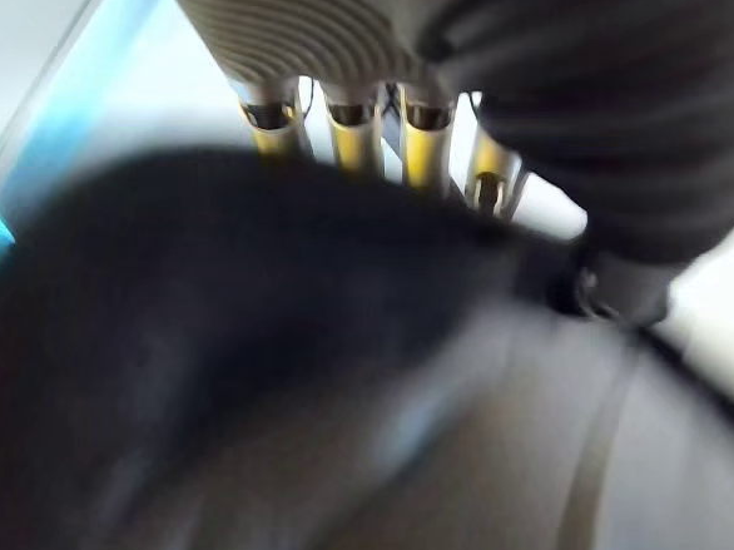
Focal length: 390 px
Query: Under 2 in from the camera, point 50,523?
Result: No
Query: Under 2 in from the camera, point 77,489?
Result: No
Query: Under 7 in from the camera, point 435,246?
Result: Yes
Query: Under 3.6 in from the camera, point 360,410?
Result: No
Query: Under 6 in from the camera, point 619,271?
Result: Yes
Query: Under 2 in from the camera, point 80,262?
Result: No
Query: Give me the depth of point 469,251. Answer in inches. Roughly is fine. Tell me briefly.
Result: Looks like 5 in.
